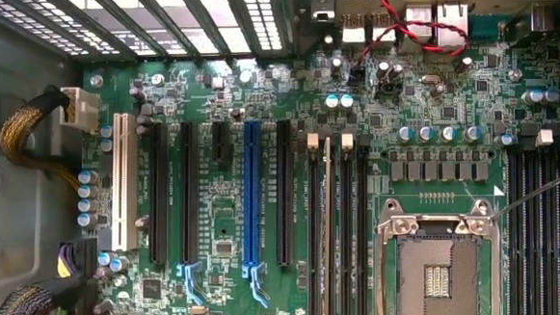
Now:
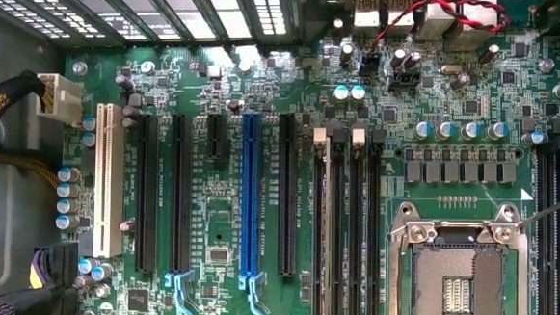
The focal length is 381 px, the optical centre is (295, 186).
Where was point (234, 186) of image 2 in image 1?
[237, 186]
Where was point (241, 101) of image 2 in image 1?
[242, 109]
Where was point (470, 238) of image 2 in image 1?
[449, 230]
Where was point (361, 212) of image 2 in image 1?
[351, 208]
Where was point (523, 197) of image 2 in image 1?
[496, 193]
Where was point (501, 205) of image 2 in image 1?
[476, 200]
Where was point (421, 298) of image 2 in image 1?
[405, 284]
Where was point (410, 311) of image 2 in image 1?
[395, 296]
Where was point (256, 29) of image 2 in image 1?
[255, 45]
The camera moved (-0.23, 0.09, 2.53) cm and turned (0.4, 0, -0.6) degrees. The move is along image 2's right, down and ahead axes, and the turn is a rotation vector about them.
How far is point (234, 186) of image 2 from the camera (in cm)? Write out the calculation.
Same point in image 1: (237, 186)
Lens distortion: small
Without the rotation = (237, 186) rotated by (-0.4, 0, 0.6) degrees = (237, 188)
Shift in x = 237 - 234 = 3 px, too small to triangulate
Depth ≈ 22.1 cm
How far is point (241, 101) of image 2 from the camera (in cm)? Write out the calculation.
Same point in image 1: (242, 109)
Lens distortion: small
Without the rotation = (242, 109) rotated by (-0.4, 0, 0.6) degrees = (243, 111)
Shift in y = 111 - 101 = 10 px
Pixels from centre = 111 - 186 = -75 px
Depth = (focal length · move down - pixels from centre · move ahead) / shift = (381 · 0.09 - (-75) · 2.53) / 10 = (34.29 - (-189.75)) / 10 = 224.04 / 10 = 22.4 cm
